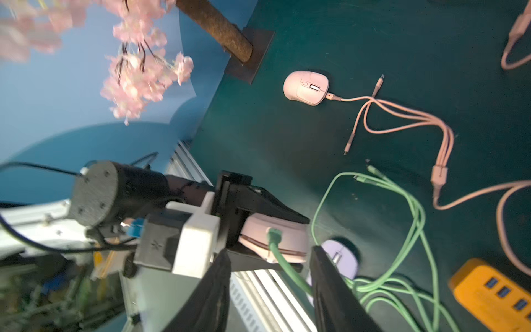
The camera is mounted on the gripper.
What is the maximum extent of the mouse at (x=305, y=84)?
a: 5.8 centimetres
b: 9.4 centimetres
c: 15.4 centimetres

b

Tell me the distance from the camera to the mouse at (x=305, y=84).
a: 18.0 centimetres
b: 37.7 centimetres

b

